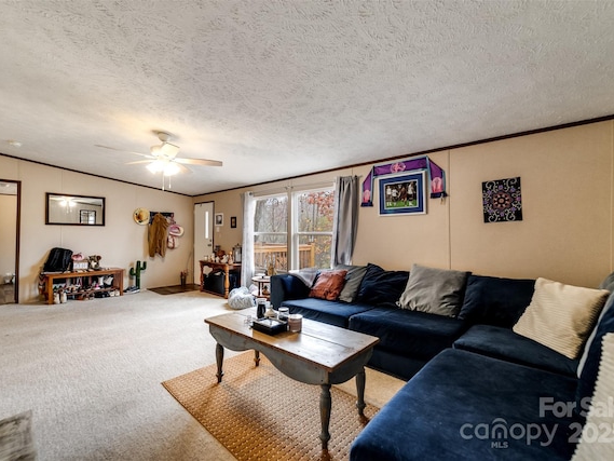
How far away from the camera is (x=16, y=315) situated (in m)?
4.07

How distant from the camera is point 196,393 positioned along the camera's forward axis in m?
2.12

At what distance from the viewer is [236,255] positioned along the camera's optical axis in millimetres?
5773

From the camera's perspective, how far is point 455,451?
0.97 m

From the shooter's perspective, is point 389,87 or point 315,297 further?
point 315,297

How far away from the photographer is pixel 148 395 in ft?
6.92

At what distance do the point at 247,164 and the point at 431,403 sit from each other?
384 cm

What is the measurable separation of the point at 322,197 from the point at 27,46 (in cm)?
355

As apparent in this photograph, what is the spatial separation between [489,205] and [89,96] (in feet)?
13.2

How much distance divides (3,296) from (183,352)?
505 cm

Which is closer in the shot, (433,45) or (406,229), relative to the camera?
(433,45)

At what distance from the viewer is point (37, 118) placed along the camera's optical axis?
3.21 m

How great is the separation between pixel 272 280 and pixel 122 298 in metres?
3.58

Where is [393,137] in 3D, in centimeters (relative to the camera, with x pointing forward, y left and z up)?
(301, -92, 99)

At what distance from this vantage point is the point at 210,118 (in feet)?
9.22

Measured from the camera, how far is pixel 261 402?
201 cm

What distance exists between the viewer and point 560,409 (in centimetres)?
123

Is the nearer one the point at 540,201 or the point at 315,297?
the point at 540,201

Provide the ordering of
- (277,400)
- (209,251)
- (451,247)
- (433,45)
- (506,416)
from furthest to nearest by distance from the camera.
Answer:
(209,251) → (451,247) → (277,400) → (433,45) → (506,416)

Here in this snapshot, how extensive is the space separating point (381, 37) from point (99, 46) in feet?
5.99

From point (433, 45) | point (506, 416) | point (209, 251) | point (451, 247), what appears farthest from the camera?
point (209, 251)

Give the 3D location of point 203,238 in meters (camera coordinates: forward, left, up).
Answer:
(6.81, 2.50, -0.18)

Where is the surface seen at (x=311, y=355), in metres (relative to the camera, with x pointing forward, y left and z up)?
(1.68, -0.03, -0.74)
